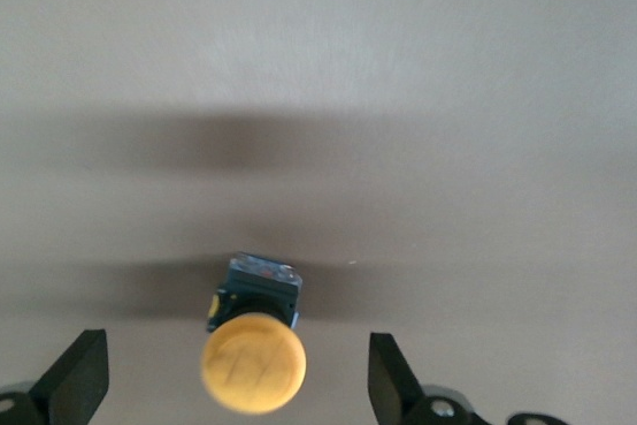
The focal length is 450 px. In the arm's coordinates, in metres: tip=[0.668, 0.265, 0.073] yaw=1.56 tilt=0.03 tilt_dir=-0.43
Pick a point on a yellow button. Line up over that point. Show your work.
Yellow button: at (254, 364)
Going straight down, the gripper lands at: (242, 344)
Offset right in the picture ≈ 0.005 m
Offset up in the picture ≈ -0.005 m
Picture right, in the arm's axes = (cos(yaw), sin(yaw)) = (cos(1.56), sin(1.56)) = (0.011, 1.000)
Picture up, in the arm's axes = (-sin(yaw), cos(yaw)) = (-1.000, 0.011)
Move = offset right × picture right + offset up × picture up = 0.005 × (0.011, 1.000) + (-0.005) × (-1.000, 0.011) = (0.005, 0.005) m
New position = tip + move = (0.668, 0.265) + (0.005, 0.005) = (0.673, 0.270) m
Distance to move = √(0.005² + 0.005²) = 0.007 m
Already lined up (within 0.02 m)? 0.007 < 0.02, so yes
